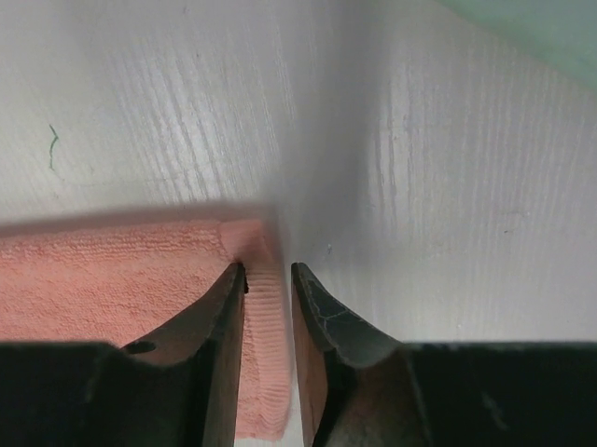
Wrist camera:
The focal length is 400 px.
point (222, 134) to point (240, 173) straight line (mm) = 15
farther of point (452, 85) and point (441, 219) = point (441, 219)
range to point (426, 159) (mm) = 133
